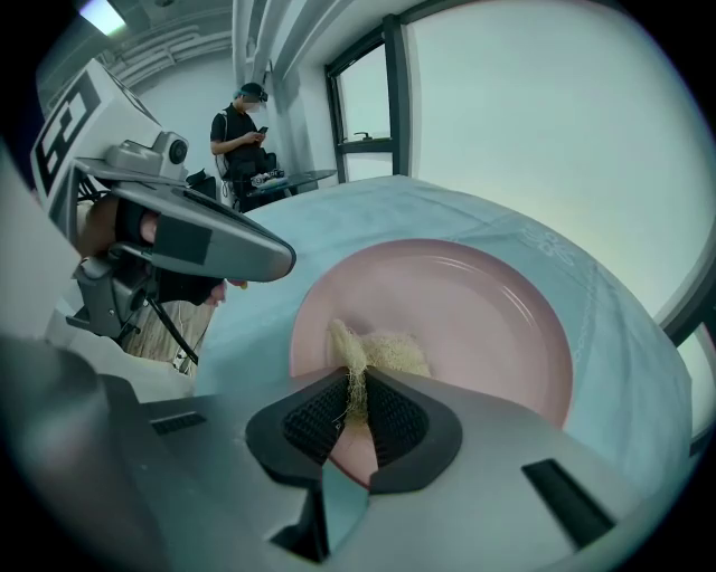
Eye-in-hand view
Between point (361, 324) and the plate at (481, 308), the distance is 13.4 cm.
The distance of point (347, 244) from point (492, 219) is about 36.5 cm.
From where the picture was taken, the plate at (481, 308) is about 16.2 cm away.
The picture puts point (207, 258) at a depth of 6.5 cm.
Along the camera's viewing axis, point (348, 321) is 16.7 cm out.
